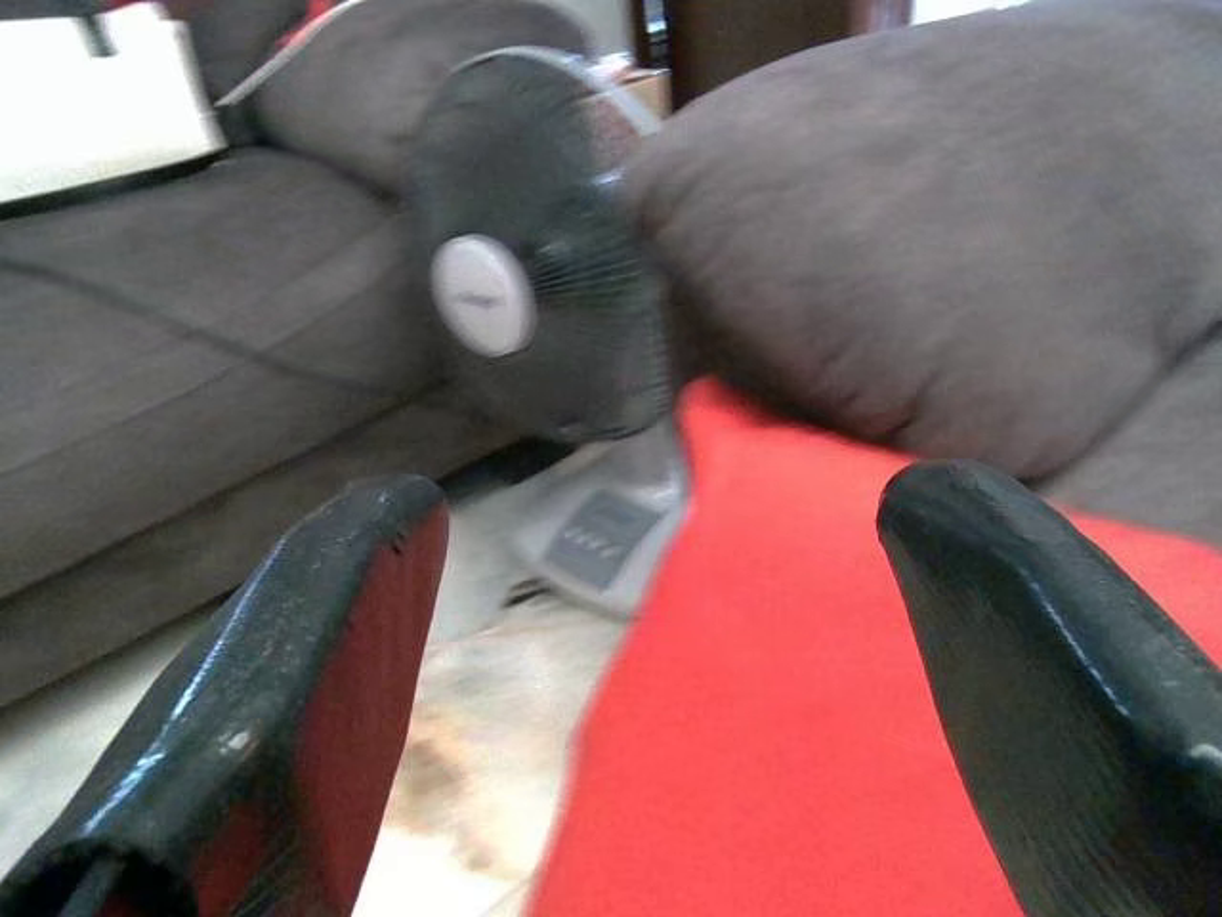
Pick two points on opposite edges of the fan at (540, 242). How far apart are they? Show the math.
Physical span ≈ 52.2 cm
Endpoints: (524, 49), (569, 593)
Apparent span = √((569 − 524)² + (593 − 49)²) = 546 px
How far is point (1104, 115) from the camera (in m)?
0.383
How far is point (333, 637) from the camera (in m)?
0.064
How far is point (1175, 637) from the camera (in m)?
0.063
